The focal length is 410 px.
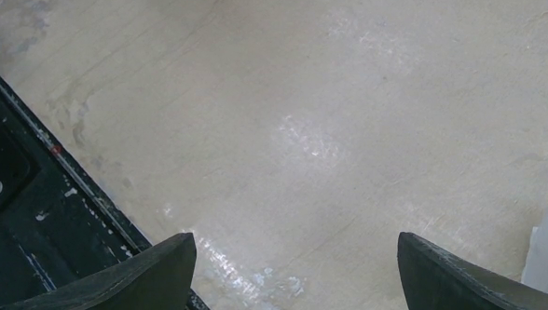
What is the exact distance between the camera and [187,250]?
138 millimetres

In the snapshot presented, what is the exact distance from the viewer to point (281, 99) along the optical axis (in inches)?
12.10

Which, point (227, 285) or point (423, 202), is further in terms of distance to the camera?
point (227, 285)

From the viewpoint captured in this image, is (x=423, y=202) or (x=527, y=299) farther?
(x=423, y=202)

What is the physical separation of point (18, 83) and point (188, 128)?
193mm

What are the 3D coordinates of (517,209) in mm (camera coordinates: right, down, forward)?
(151, 34, 242)

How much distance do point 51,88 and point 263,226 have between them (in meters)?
0.24

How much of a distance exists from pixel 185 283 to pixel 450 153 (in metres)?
0.20

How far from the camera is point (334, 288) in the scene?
265mm

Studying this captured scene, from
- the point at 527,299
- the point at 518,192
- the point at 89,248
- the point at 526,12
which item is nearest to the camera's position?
the point at 527,299

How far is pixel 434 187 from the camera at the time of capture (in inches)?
10.21

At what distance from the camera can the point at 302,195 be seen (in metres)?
0.29

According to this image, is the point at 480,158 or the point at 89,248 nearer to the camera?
the point at 480,158

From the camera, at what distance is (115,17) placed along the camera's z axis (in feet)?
1.24

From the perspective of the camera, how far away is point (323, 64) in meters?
0.30

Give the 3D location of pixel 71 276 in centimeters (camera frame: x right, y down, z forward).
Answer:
(-15.4, 9.2, 32.0)

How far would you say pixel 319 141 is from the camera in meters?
0.29

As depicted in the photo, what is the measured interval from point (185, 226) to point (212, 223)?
2.2 centimetres

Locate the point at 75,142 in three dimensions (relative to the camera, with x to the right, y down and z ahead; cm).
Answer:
(-17.0, -1.1, 35.6)

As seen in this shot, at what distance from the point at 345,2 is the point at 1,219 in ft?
1.10

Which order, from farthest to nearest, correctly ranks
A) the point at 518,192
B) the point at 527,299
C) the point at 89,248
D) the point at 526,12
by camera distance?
the point at 89,248, the point at 526,12, the point at 518,192, the point at 527,299

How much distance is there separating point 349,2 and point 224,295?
9.34 inches

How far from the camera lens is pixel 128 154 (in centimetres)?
33.8
